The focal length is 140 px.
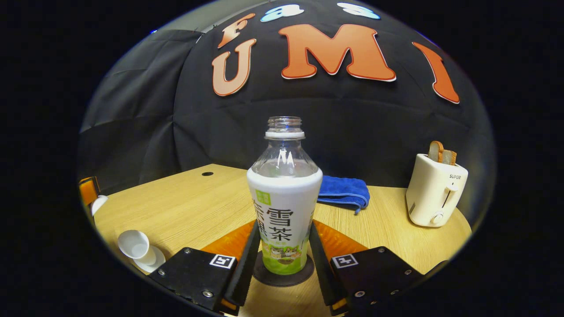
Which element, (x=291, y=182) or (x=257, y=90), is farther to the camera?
(x=257, y=90)

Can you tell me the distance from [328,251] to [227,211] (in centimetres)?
25.3

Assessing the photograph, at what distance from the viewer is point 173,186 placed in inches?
15.41

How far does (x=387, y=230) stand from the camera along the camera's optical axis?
18.0 cm

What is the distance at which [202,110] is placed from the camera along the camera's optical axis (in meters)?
0.575

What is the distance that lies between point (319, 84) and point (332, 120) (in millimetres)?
120

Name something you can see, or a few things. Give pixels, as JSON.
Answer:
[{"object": "teacup", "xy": [135, 246]}, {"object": "coaster", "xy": [304, 274]}]

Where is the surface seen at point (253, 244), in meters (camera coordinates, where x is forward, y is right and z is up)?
(0.096, -0.025, -0.077)

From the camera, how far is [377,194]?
0.315 meters

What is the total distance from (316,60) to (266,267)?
50.8 centimetres

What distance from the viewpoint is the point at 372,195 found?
1.032 feet

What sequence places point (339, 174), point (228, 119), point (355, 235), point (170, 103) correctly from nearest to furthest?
1. point (355, 235)
2. point (339, 174)
3. point (228, 119)
4. point (170, 103)

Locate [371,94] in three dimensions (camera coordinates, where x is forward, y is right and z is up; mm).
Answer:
(264, 221, 194)

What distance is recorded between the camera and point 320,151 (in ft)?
1.283

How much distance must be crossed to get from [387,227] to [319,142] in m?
0.300

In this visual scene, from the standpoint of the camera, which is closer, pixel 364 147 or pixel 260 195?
pixel 260 195

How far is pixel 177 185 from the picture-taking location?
39.7 cm

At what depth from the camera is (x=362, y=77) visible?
252 millimetres
